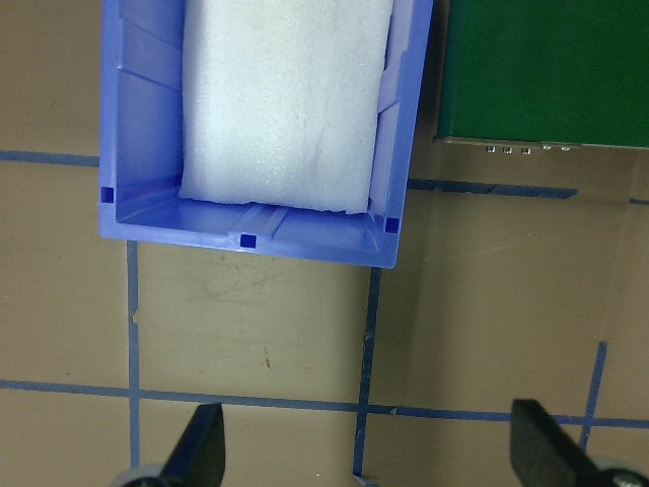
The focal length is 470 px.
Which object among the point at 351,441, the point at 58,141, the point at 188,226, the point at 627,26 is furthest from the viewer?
the point at 351,441

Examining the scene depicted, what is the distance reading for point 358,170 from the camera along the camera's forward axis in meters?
0.411

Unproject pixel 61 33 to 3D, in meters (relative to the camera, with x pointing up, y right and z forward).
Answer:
(0.188, -0.237, 0.417)

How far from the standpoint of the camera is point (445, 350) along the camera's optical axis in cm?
48.1

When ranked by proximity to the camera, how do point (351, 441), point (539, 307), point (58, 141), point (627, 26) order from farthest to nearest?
point (351, 441), point (539, 307), point (58, 141), point (627, 26)

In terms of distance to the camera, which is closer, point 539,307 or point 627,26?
point 627,26

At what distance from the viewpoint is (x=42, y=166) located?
441 millimetres

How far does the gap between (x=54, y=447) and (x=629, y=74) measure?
646 mm

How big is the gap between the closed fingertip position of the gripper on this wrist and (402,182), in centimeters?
18.1

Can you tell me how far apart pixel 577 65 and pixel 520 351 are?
276 millimetres

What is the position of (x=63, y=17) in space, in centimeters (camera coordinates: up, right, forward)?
(20.1, -23.3, 41.4)

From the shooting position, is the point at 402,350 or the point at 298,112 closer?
the point at 298,112

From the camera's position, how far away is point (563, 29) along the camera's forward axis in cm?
35.0

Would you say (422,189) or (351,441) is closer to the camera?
(422,189)

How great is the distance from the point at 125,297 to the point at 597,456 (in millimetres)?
526

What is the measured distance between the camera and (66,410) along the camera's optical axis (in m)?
0.494

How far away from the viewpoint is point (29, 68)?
0.423m

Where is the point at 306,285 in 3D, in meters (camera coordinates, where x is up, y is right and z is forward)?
(-0.040, -0.020, 0.466)

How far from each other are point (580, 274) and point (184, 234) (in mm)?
379

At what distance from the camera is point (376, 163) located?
39.2cm

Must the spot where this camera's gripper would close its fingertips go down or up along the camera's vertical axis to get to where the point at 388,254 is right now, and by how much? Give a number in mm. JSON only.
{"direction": "up", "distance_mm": 52}

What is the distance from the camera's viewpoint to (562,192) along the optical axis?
0.447 m

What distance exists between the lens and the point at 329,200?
0.416 metres

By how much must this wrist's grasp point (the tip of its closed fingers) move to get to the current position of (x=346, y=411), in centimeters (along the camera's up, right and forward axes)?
(-11.7, 0.8, 33.5)

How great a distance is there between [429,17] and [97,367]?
44.5 centimetres

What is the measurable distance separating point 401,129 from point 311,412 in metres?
0.322

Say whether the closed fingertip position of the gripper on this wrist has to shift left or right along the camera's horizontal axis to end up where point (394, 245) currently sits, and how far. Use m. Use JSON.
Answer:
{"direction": "right", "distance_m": 0.033}
